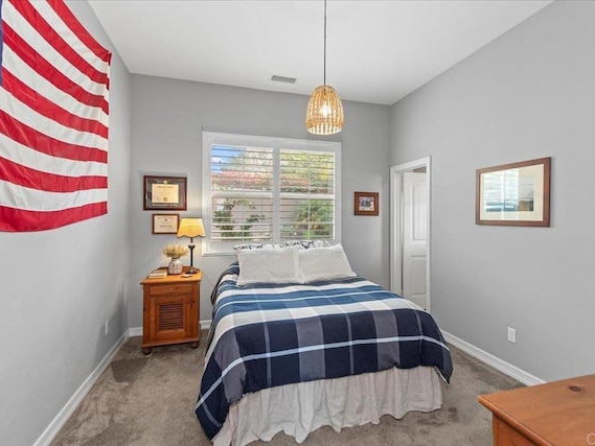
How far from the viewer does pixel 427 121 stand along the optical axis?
3.77 meters

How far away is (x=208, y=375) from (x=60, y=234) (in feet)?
4.35

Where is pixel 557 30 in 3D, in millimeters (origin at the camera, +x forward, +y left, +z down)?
(2310, -1969, -1454)

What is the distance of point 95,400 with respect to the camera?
7.72 feet

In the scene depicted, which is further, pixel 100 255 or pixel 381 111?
pixel 381 111

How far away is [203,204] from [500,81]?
3341 millimetres

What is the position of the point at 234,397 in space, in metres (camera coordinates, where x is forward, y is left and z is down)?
(1.76, 0.35, 0.98)

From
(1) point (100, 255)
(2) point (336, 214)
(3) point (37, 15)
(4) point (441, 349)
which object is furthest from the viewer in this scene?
(2) point (336, 214)

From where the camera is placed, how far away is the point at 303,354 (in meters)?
1.95

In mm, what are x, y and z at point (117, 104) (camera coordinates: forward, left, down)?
(3179, 1789, -1179)

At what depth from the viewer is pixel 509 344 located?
8.76ft

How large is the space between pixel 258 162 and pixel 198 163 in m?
0.74

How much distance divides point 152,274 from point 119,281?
379mm

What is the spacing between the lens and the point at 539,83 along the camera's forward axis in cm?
245

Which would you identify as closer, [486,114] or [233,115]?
[486,114]

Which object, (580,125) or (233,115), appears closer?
(580,125)

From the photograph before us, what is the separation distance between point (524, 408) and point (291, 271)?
93.4 inches

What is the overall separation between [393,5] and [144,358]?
149 inches

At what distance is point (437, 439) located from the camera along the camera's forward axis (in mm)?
1873

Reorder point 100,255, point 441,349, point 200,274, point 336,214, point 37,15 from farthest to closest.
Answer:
point 336,214 → point 200,274 → point 100,255 → point 441,349 → point 37,15

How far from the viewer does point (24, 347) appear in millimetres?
1700

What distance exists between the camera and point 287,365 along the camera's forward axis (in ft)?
6.30

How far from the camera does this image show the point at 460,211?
3270mm
